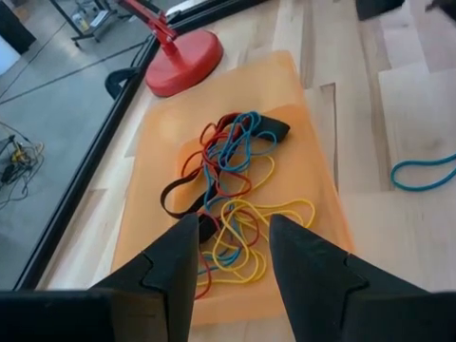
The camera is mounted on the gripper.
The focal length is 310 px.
**Question:** What is the separation between the fingertips and the orange bin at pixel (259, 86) (centimeters)?
**Answer:** 29.2 centimetres

